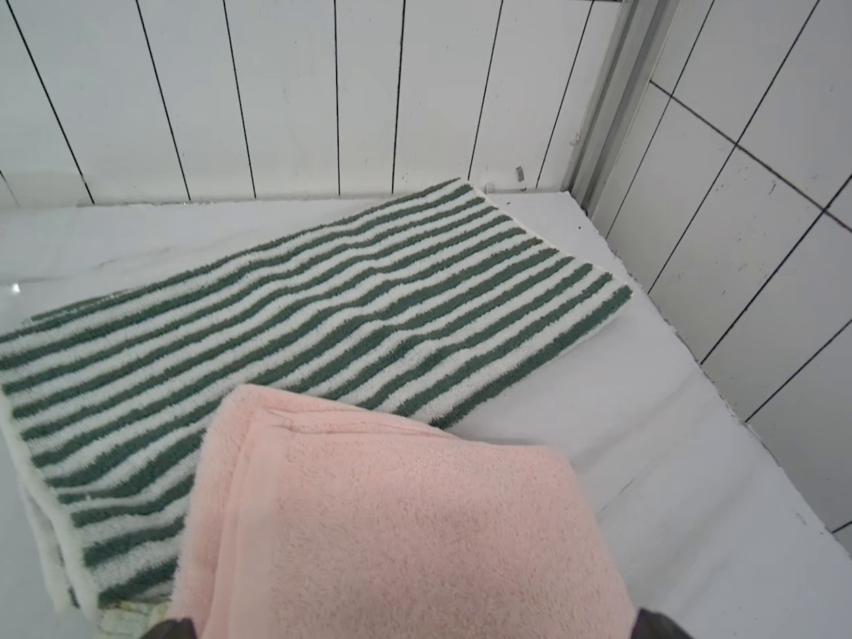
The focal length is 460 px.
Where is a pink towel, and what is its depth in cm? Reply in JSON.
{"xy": [403, 600], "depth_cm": 17.0}
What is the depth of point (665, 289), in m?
0.379
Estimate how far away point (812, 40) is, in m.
0.261
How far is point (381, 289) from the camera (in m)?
0.325
